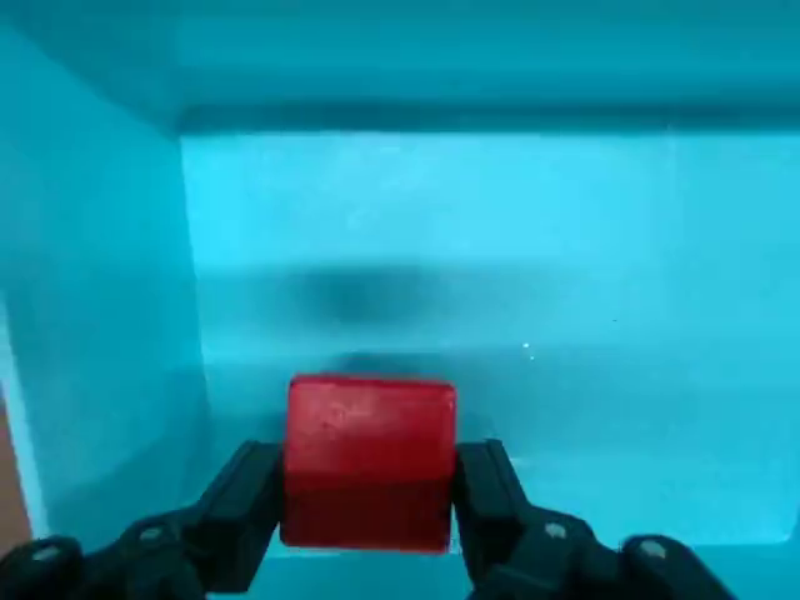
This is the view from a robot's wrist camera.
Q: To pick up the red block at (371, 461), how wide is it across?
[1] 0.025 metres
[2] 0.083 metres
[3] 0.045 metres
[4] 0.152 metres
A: [3]
